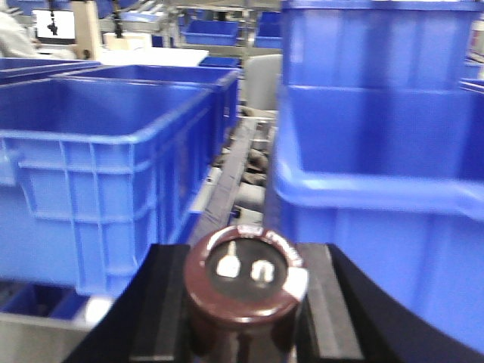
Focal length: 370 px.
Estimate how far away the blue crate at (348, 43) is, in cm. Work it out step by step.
Real span ≈ 29.6 cm
Edge pixels: (283, 42), (467, 45)
Apparent span = sqrt((467 - 283)^2 + (45 - 42)^2) = 184 px
Depth = focal length * real span / apparent span = 370 * 29.6 / 184 = 59.5 cm
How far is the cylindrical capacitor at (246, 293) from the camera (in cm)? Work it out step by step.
Real span ≈ 2.5 cm
Edge pixels: (188, 293), (305, 293)
Apparent span = 305 - 188 = 117 px
Depth = focal length * real span / apparent span = 370 * 2.5 / 117 = 7.9 cm
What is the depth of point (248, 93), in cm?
173.9
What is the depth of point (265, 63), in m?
1.68
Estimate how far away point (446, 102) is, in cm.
63.6
